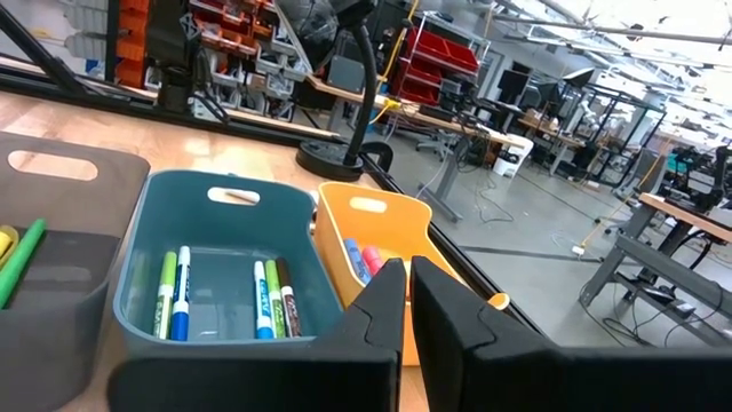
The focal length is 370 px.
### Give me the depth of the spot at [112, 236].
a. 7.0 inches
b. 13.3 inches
b

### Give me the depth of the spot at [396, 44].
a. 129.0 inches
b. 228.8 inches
a

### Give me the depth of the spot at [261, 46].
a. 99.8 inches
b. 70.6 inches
a

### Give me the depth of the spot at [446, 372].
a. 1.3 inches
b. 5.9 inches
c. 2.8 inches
c

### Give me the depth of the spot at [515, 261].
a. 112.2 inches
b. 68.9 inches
a

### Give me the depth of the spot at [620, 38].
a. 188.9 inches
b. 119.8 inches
a

